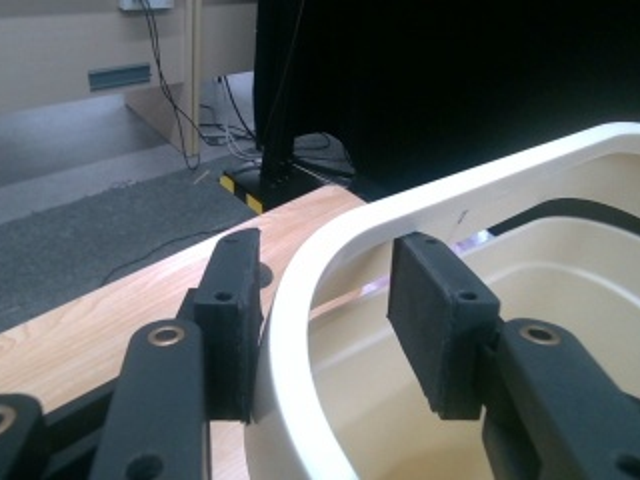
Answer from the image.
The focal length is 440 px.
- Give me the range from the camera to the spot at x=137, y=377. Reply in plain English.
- In camera coordinates, the spot at x=137, y=377 has a depth of 59 millimeters.
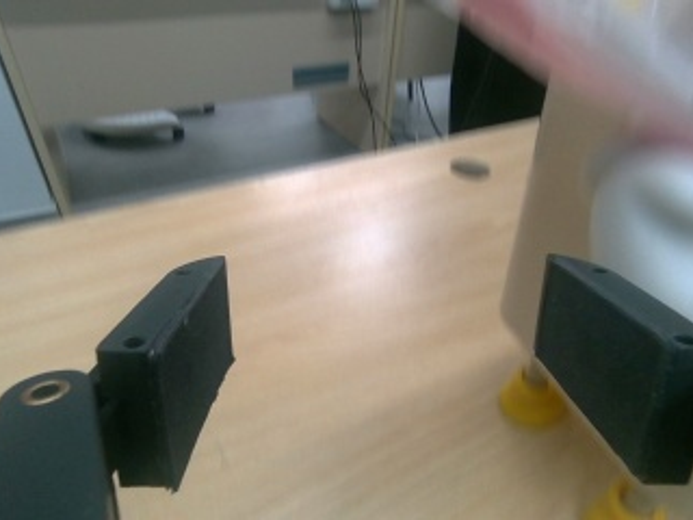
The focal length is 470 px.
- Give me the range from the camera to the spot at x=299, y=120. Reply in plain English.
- In camera coordinates, the spot at x=299, y=120 has a depth of 2160 millimeters.
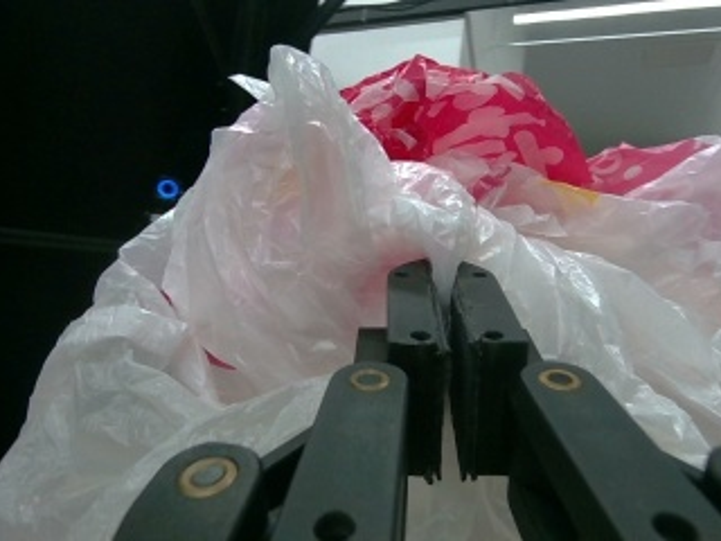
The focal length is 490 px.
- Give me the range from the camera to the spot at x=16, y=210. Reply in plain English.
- In camera coordinates, the spot at x=16, y=210 has a depth of 1250 millimeters.
